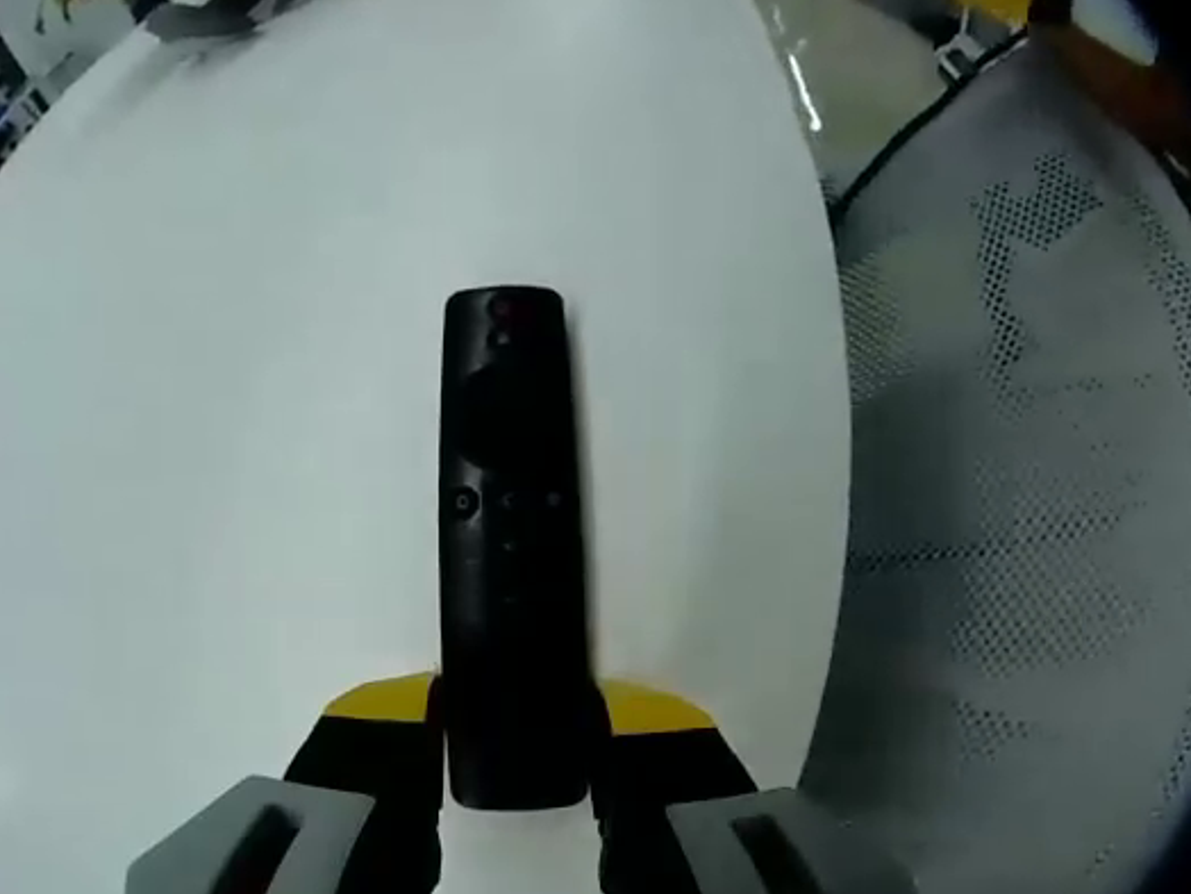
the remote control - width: 0.035 meters.
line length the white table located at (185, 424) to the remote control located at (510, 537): 0.141 meters.
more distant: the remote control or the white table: The white table.
